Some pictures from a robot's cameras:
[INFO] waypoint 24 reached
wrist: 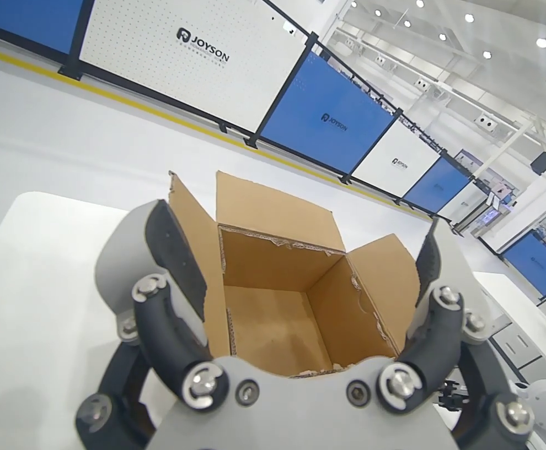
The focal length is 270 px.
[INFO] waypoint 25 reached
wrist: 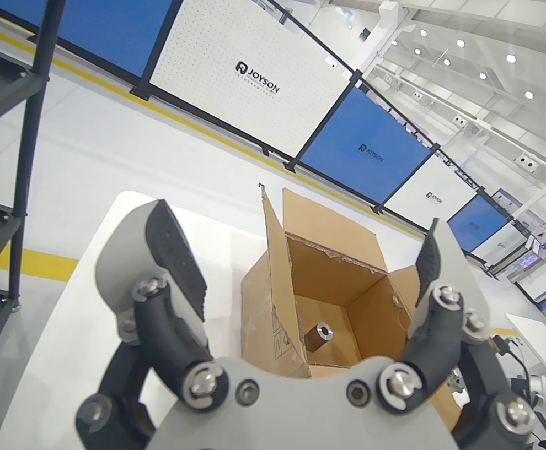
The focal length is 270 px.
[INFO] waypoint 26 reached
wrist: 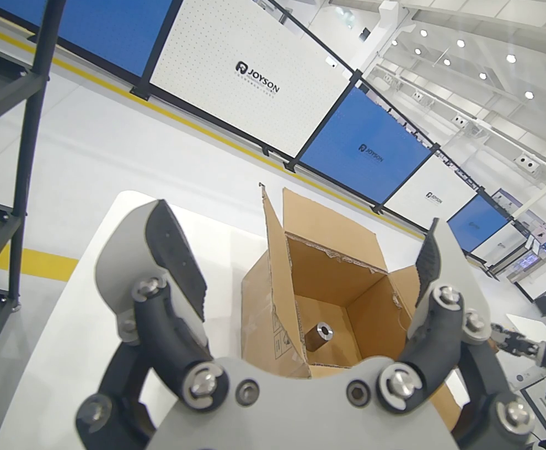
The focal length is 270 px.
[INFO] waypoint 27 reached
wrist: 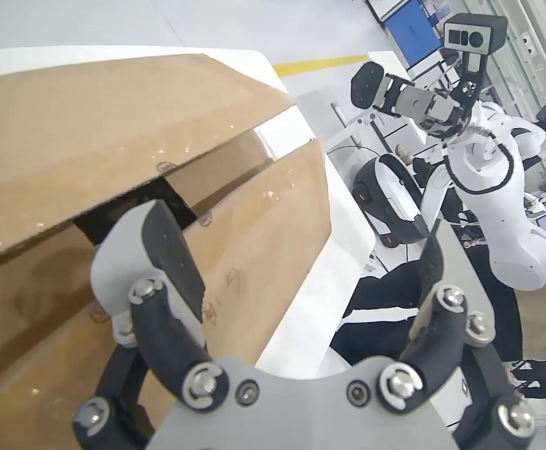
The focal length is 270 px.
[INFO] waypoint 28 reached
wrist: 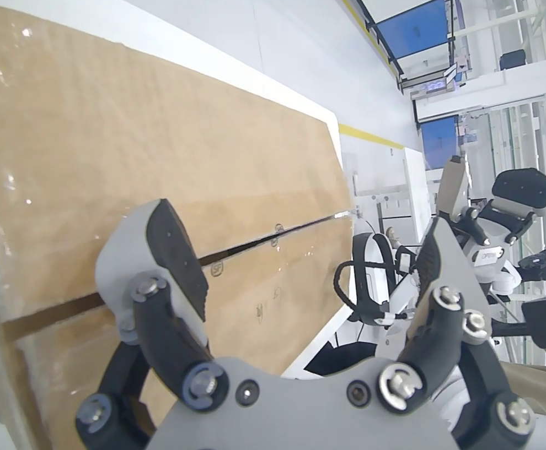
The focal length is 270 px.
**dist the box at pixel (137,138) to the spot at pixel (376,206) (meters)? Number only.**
3.22

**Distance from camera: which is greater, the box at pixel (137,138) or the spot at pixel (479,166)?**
spot at pixel (479,166)

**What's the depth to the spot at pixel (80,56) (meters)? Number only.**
0.12

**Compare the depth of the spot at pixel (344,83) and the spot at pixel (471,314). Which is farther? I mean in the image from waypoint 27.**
spot at pixel (344,83)

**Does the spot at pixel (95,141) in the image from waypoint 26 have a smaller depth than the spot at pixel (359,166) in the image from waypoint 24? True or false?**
True.

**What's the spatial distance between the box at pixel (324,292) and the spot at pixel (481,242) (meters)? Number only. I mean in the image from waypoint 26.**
5.31

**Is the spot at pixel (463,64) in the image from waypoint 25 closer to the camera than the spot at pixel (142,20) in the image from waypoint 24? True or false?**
False.

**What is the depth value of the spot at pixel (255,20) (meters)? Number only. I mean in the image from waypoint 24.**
1.90

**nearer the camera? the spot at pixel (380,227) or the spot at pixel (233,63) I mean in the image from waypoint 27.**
spot at pixel (233,63)

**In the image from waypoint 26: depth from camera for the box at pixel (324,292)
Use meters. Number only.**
0.63

